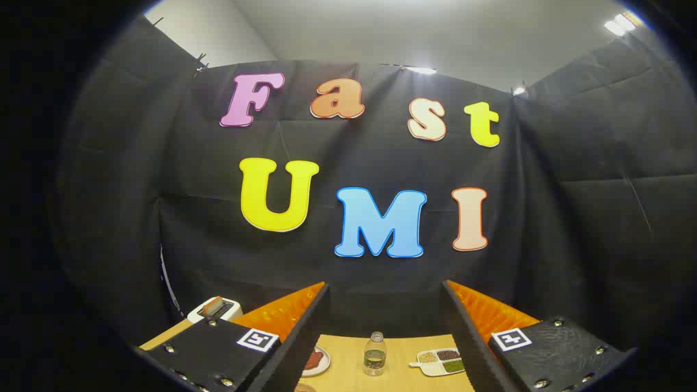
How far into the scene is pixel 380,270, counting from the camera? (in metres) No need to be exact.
About 0.78 m.
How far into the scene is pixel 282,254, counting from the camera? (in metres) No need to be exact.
About 0.79 m.
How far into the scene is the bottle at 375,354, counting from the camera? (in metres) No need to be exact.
About 0.43 m.
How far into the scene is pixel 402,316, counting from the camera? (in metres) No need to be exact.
About 0.76 m.
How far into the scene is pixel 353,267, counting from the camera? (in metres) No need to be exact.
About 0.78 m.
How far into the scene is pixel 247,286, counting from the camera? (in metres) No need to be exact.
About 0.77 m.
